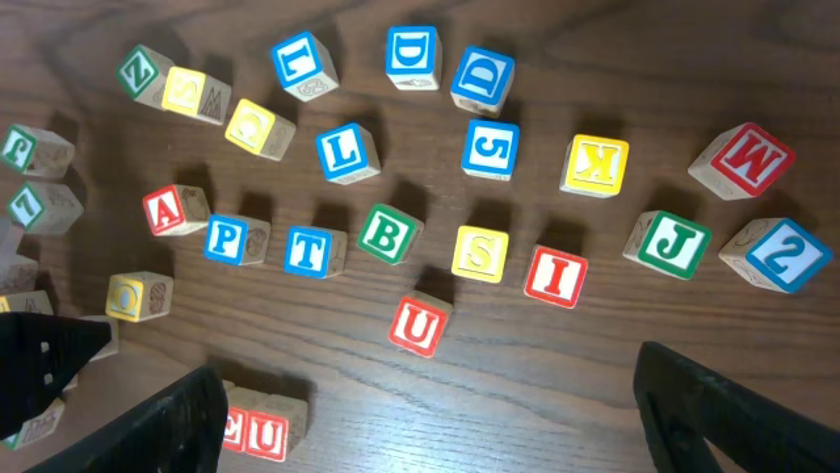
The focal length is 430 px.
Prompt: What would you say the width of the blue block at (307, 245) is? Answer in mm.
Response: That'd be about 30 millimetres.

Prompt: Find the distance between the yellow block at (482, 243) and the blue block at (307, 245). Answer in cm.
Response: Roughly 11.2 centimetres in a straight line.

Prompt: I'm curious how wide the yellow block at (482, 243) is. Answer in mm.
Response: Close to 29 millimetres.

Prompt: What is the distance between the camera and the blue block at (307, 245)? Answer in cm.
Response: Looks like 27.6 centimetres.

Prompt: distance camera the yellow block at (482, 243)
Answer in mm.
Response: It's about 253 millimetres away.

